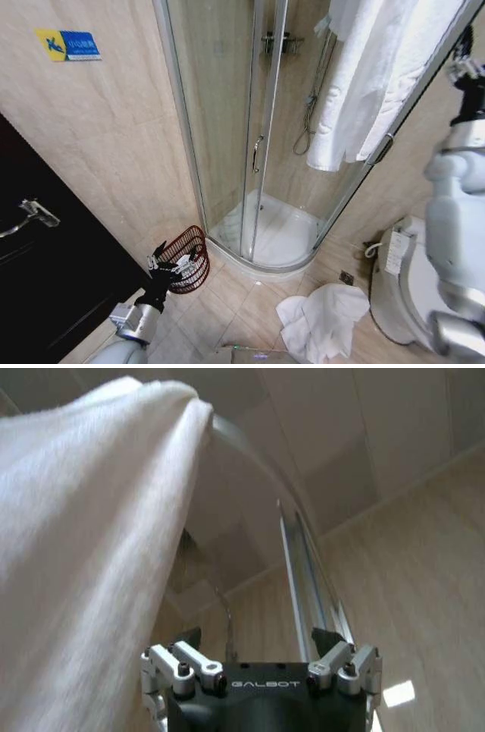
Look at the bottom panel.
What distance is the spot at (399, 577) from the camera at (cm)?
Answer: 91.3
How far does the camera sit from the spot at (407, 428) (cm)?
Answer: 100.2
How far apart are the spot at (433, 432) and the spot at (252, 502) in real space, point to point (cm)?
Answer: 77.4
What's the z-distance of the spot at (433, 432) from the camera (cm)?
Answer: 100.7
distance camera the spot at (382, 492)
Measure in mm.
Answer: 1128
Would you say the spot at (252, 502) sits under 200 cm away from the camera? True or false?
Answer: True.
